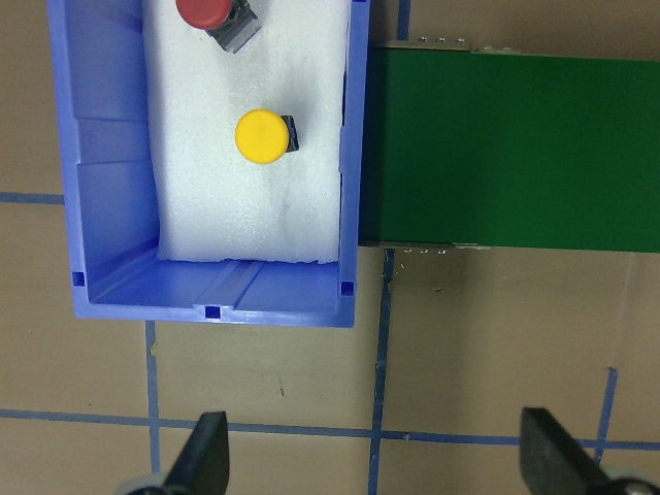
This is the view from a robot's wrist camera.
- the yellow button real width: 1.5 in
